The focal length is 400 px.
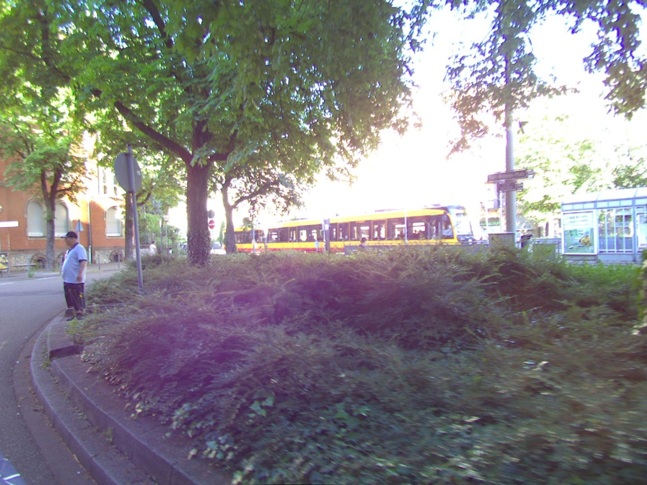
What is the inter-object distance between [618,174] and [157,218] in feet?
148

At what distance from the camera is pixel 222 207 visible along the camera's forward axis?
24.7 meters

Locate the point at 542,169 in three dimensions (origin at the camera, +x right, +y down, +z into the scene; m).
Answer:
(19.66, -6.36, 37.68)

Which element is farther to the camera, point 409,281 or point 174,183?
point 174,183

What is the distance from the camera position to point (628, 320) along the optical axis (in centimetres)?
420

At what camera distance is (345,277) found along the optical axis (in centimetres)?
537

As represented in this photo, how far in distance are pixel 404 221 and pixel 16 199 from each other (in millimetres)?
24584

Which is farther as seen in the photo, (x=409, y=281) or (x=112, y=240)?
(x=112, y=240)

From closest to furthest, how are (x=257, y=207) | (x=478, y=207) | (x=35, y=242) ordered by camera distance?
(x=257, y=207) < (x=35, y=242) < (x=478, y=207)

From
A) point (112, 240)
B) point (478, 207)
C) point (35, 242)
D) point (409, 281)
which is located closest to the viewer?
point (409, 281)

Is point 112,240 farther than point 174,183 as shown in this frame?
Yes

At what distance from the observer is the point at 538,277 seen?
228 inches

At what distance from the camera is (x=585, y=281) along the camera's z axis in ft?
18.0

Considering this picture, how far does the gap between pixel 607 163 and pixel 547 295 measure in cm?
3519

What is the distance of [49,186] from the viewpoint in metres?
26.8

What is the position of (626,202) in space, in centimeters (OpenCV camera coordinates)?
(1202, -155, 1681)

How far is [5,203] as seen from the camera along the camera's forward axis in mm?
23408

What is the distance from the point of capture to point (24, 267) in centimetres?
2466

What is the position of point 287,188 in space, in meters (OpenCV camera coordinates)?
(-1.77, -2.55, 19.62)

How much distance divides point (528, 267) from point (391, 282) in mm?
2351

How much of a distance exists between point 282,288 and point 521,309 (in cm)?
295

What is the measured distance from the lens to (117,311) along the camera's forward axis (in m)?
8.18

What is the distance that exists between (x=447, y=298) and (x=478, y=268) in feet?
6.18
